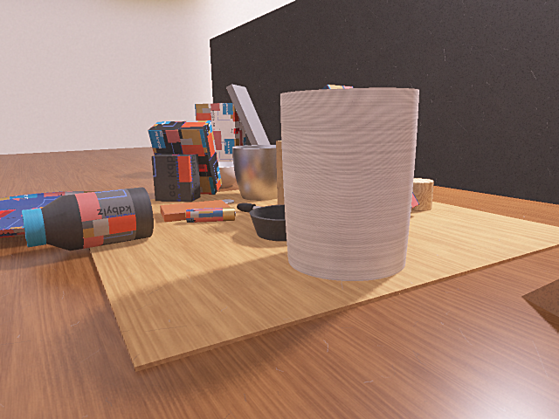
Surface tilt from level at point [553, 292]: 90 deg
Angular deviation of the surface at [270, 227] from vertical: 18 deg
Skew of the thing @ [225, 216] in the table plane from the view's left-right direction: 6 deg
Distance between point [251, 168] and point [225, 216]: 0.114 m
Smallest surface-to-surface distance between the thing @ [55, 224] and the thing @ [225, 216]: 0.046 m
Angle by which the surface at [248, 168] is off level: 85 deg
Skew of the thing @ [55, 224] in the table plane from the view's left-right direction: 33 deg
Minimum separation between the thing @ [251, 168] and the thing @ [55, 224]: 0.167 m
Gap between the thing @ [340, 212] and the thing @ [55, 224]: 0.123 m
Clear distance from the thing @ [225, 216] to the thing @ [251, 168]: 0.096 m
